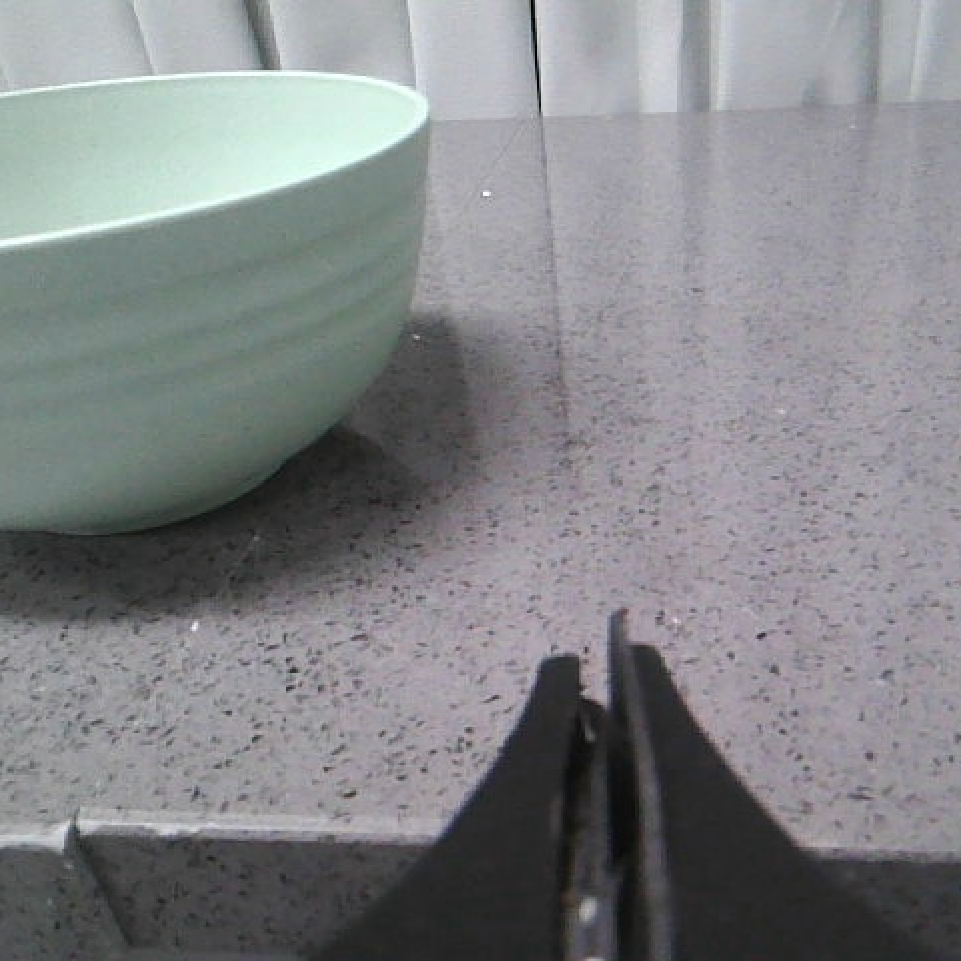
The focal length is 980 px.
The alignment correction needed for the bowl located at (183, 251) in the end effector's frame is 8.5 cm left and 4.0 cm up.
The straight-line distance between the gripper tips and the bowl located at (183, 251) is 13.9 cm.
